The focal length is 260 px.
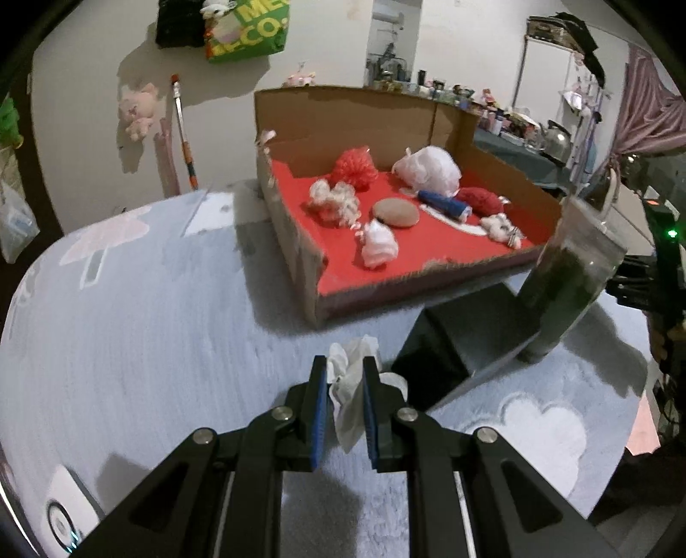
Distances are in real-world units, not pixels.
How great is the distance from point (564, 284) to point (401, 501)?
167 mm

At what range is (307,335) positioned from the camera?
0.579 feet

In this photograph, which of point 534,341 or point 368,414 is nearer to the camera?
point 368,414

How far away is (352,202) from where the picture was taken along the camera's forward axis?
269 millimetres

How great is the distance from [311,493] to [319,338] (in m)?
0.10

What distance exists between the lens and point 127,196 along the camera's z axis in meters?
0.92

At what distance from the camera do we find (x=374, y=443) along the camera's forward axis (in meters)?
0.07

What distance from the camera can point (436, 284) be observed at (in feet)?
0.67

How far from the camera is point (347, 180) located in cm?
30.9

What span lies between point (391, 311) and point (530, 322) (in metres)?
0.10

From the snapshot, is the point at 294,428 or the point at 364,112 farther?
the point at 364,112

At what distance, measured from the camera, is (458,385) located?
0.344 ft

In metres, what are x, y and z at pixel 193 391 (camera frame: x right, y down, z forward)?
(-0.094, 0.059, 0.138)

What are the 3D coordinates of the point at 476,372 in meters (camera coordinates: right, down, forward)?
(0.056, 0.032, 0.098)

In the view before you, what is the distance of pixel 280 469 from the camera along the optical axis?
62 millimetres

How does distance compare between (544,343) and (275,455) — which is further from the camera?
(544,343)

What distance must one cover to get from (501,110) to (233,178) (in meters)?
1.50

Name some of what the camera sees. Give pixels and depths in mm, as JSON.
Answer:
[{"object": "pale bench", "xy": [150, 344], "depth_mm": 154}, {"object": "crumpled white tissue", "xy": [350, 386], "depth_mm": 116}]
